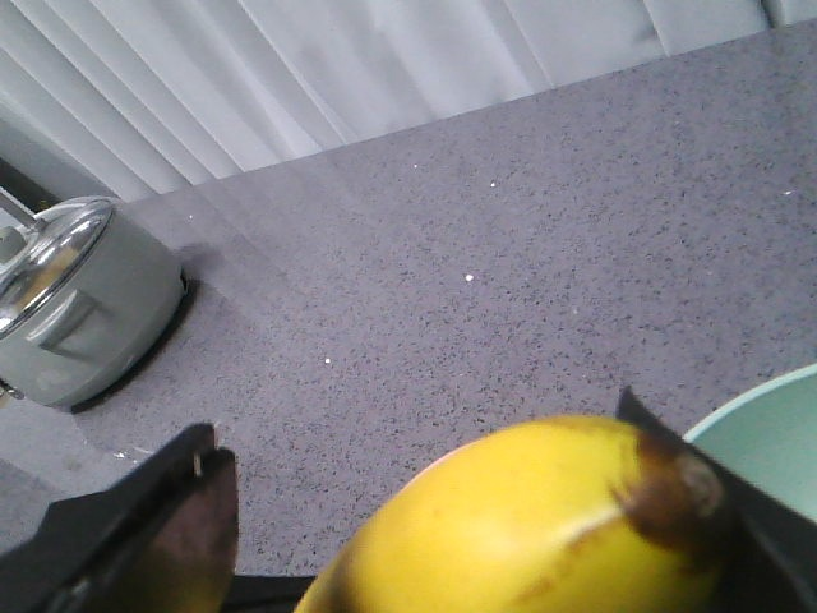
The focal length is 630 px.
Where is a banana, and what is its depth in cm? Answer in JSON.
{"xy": [577, 514], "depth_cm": 7.8}
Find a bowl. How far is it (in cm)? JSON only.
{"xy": [761, 434], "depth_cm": 23.5}
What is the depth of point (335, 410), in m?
0.512
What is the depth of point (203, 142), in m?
1.025
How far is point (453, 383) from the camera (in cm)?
45.7
